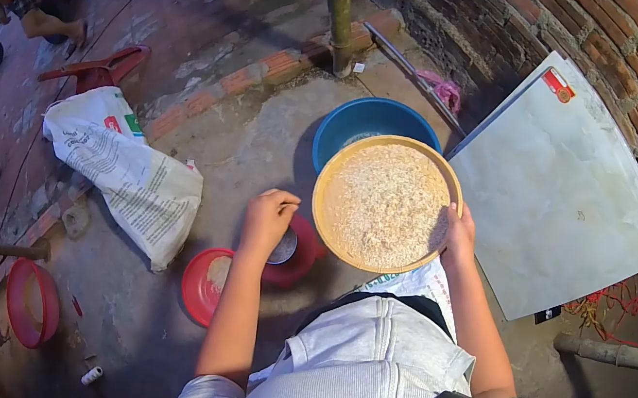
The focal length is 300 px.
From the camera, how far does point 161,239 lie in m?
0.909

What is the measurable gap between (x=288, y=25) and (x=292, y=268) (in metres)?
1.109

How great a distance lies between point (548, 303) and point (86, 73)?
6.812 feet

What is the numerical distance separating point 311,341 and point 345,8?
0.840 metres

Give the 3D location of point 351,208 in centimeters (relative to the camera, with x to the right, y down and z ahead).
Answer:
(6.0, 1.8, 54.4)

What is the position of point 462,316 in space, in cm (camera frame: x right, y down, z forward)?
(22.0, 17.2, 39.0)

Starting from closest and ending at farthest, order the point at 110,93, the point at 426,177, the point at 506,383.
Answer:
1. the point at 506,383
2. the point at 426,177
3. the point at 110,93

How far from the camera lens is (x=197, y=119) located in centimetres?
107.8

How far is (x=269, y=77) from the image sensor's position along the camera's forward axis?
1.108 metres

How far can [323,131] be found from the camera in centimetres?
93.3

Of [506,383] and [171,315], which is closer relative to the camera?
[506,383]

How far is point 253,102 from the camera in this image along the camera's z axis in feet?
3.674

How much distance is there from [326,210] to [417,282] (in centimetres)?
44.2

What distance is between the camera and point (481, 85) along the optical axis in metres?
0.923

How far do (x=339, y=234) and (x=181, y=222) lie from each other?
2.195 ft

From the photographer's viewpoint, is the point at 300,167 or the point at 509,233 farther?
the point at 300,167

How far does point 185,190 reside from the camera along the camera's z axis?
984 mm

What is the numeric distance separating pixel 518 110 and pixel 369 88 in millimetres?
596

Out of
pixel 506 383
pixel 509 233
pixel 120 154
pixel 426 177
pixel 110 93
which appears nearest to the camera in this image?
pixel 506 383

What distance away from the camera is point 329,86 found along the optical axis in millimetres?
1147

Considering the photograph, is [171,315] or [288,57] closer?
[171,315]

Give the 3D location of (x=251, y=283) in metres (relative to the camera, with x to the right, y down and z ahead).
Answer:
(-0.097, 0.121, 0.412)

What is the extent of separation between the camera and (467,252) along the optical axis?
41.9 cm
